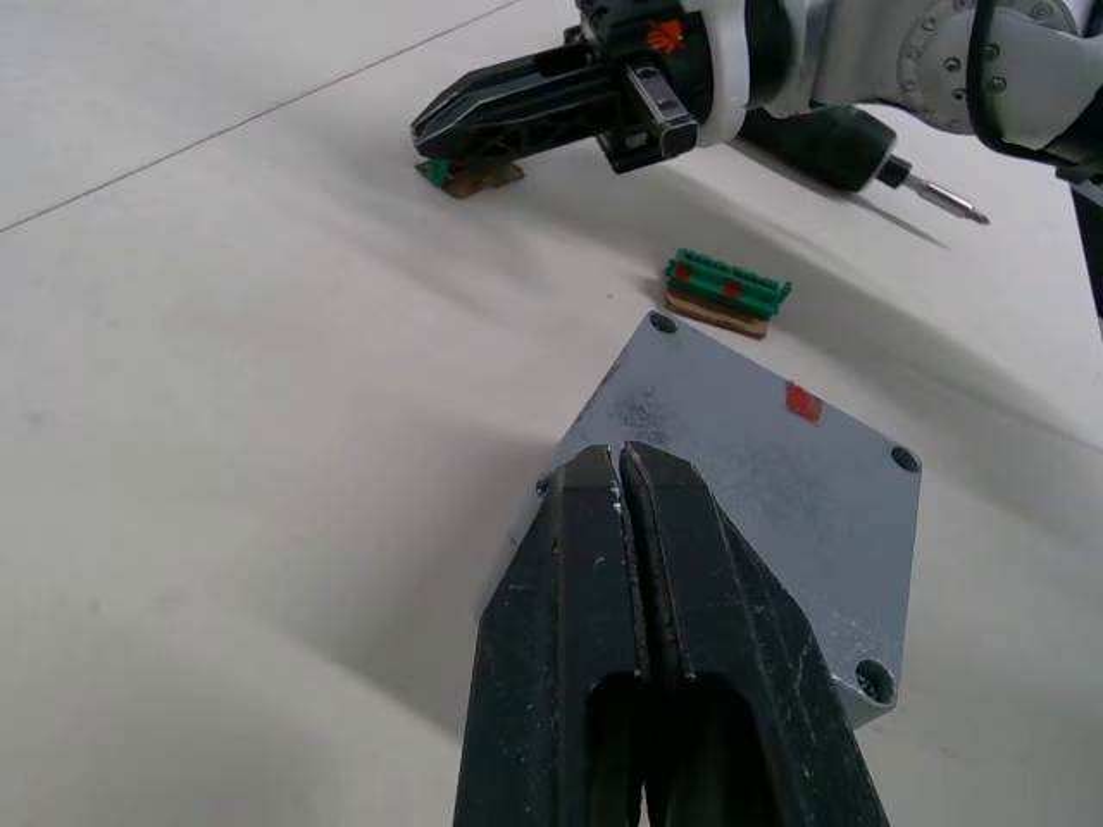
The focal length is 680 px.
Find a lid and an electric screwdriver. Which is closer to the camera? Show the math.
Lid: at (759, 466), depth: about 14.8 cm
Electric screwdriver: at (853, 152), depth: about 35.4 cm
Depths: 14.8 < 35.4
Closer to the camera: lid
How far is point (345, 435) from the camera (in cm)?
18.4
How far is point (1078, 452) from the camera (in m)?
0.28
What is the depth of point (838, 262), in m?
0.33
